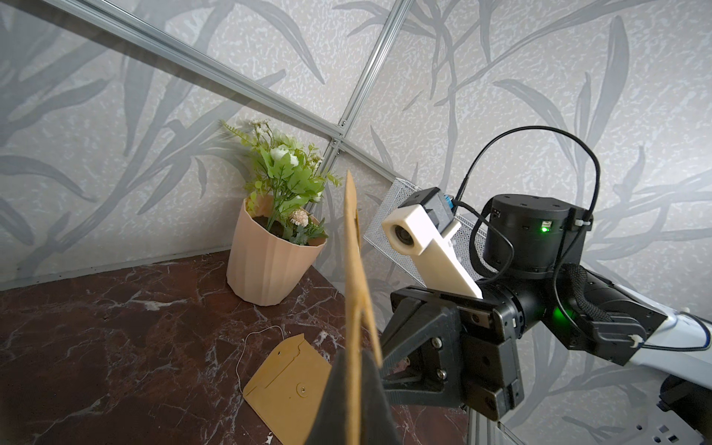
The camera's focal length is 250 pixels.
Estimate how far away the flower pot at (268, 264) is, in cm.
52.3
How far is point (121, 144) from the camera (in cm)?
40.8
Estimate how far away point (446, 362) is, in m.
0.18
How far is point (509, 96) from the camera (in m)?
0.62
